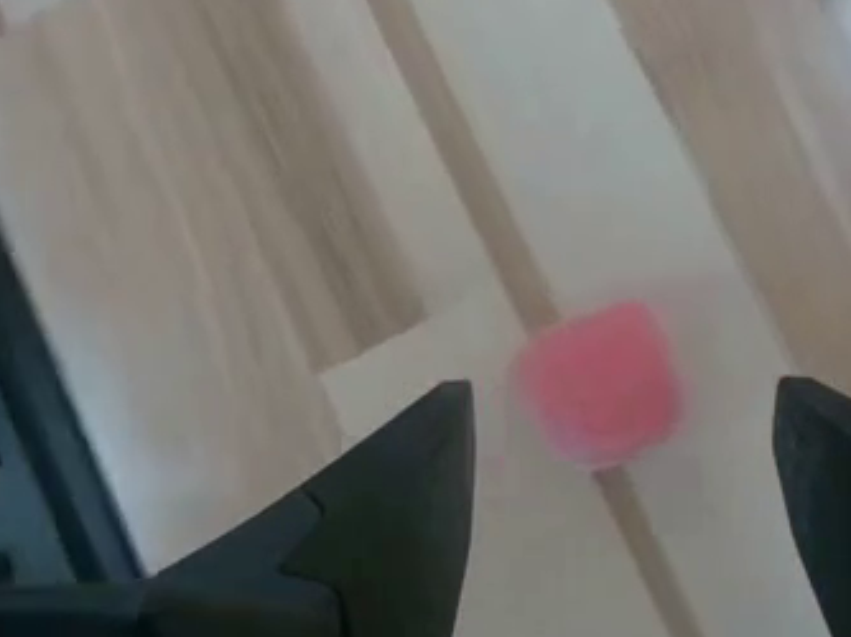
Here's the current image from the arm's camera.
depth at the pink ball at [600, 380] (cm) = 14.7
width of the pink ball at [600, 380] in scene (cm) = 2.7
